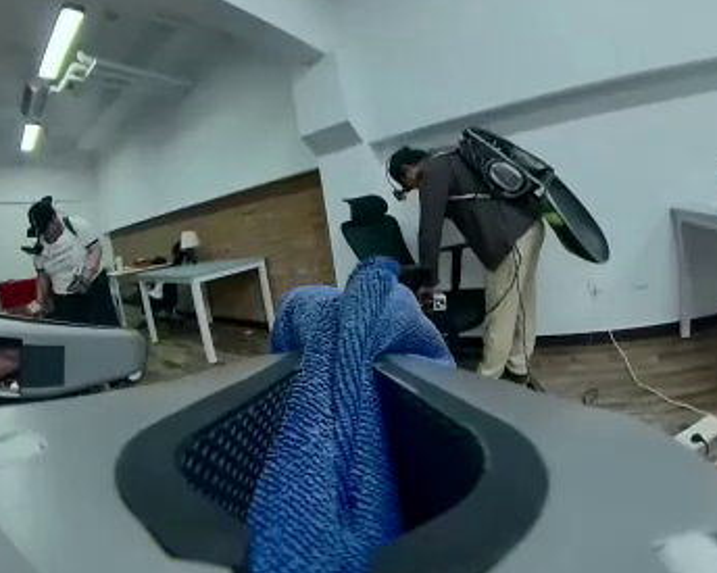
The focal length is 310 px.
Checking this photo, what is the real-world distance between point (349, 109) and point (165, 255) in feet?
10.78

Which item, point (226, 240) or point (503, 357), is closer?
point (503, 357)

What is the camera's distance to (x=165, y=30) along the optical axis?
1.89 m

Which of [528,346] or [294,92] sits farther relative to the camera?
[294,92]

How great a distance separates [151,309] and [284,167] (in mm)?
2012

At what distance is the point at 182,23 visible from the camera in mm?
1846

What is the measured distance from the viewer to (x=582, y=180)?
57.12 inches

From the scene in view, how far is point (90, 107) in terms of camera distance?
2790 mm

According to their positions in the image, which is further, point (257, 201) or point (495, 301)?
point (257, 201)

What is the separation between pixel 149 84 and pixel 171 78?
0.25 metres

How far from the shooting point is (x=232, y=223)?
2928 mm

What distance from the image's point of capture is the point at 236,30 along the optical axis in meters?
1.22

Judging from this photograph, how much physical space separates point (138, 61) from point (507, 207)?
3.60 meters

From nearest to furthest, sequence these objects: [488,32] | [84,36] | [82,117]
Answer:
[488,32] < [84,36] < [82,117]

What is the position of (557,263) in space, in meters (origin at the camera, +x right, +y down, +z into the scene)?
(1.131, -0.086, 1.650)

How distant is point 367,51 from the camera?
1650mm

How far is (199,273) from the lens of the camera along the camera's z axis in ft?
7.52

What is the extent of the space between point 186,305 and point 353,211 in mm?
2936

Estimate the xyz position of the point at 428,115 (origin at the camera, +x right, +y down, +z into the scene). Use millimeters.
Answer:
(420, -973, 1621)

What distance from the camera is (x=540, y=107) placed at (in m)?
1.43

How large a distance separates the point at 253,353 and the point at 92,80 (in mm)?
2987

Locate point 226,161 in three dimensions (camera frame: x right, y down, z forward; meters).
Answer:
(-1.240, -1.120, 2.611)

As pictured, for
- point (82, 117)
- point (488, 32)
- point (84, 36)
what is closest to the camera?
point (488, 32)
